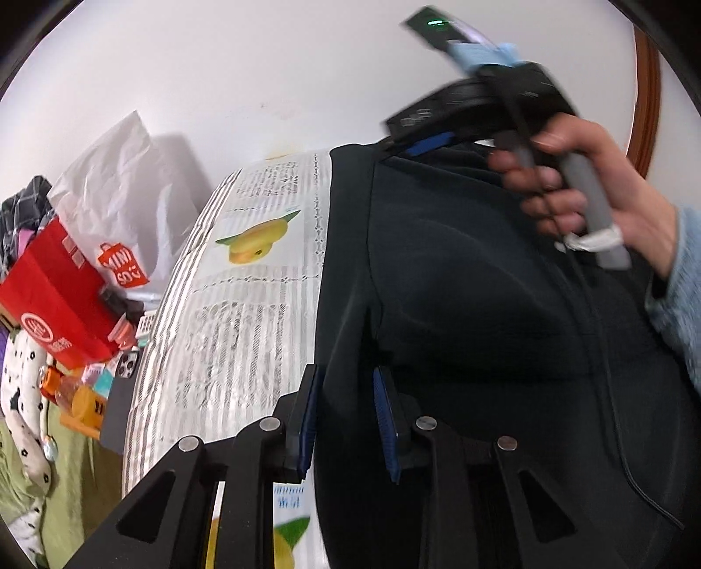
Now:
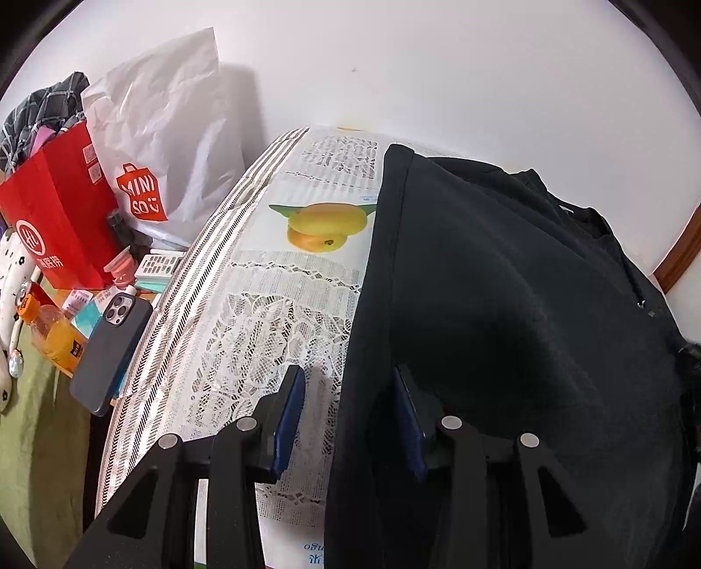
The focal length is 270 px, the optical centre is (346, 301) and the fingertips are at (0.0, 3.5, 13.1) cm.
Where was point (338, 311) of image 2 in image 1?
[274, 300]
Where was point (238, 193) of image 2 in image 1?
[192, 240]
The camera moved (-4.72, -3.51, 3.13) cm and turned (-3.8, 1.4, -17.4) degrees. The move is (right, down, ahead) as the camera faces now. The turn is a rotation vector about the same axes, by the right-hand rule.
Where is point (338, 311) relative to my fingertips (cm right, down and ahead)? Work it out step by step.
Same point in image 1: (274, 300)
Lens distortion: small
Corrected for the turn = (274, 300) rotated by (3.8, -1.4, 17.4) degrees = (273, 259)
Disparity in x = 273 − 338 = -65 px
Pixels from centre = 273 − 346 = -73 px
Depth = (focal length × move right − pixels from centre × move ahead) / disparity = (270 × (-4.72) − (-73) × 3.13) / (-65) = (-1274.4 − (-228.49)) / (-65) = -1045.91 / (-65) = 16.1 cm
Right of the camera = (x − centre x) × depth / focal length = (338 − 346) × 16.1 / 270 = -0.5 cm
Down from the camera = (y − centre y) × depth / focal length = (311 − 301) × 16.1 / 270 = 0.6 cm
From the fingertips = (right, down, depth) − fingertips = (-0.5, 0.6, 16.1) − (0.0, 3.5, 13.1) = (-0.5, -2.9, 3.0) cm
Would the fingertips close on that exact spot? no
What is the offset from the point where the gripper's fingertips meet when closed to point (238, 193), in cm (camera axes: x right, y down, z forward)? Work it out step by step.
Same point in image 1: (192, 240)
Lens distortion: too large to triangulate
Estimated depth ≈ 21.2 cm
Right of the camera ≈ -9.6 cm
Down from the camera ≈ -9.6 cm
From the fingertips = (right, down, depth) − fingertips = (-9.6, -9.6, 21.2) − (0.0, 3.5, 13.1) = (-9.6, -13.1, 8.1) cm
Would the fingertips close on that exact spot? no
